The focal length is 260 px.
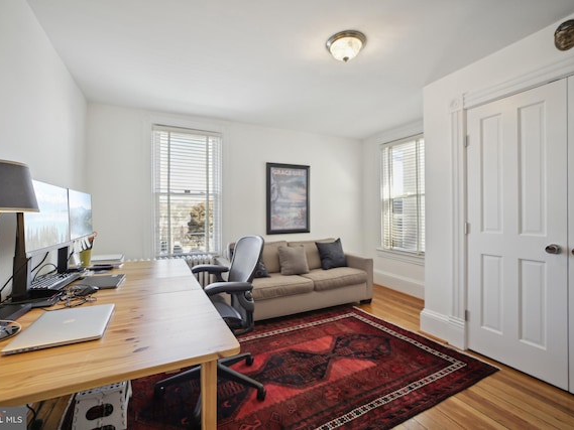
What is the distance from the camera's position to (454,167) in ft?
7.98

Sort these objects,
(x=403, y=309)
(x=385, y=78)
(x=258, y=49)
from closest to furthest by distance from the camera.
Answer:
(x=258, y=49) < (x=385, y=78) < (x=403, y=309)

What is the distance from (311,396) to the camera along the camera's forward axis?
172cm

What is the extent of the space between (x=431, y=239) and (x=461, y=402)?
1.38 metres

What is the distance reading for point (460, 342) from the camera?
2.36 metres

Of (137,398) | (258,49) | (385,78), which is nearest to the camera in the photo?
(137,398)

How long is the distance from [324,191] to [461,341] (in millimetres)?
2717

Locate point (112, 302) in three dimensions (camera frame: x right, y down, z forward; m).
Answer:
(-0.84, 0.42, 1.25)

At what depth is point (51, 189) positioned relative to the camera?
4.73ft

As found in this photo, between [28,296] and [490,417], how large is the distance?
8.46 ft

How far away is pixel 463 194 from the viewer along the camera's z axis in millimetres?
2379

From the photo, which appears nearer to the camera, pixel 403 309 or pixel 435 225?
pixel 435 225

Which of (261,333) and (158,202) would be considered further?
(158,202)

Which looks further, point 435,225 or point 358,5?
point 435,225

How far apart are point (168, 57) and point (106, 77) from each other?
0.76 meters

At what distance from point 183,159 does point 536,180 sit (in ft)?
11.6

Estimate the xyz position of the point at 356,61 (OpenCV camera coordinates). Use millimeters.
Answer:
(603, -1334, 2315)

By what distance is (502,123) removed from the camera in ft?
7.02

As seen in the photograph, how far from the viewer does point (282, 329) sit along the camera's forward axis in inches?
106

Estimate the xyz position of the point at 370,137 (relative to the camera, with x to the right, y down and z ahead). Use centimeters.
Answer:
(145, -135, 463)

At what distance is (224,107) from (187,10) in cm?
152

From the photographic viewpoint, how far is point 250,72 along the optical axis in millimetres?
2445

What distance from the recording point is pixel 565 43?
1791mm
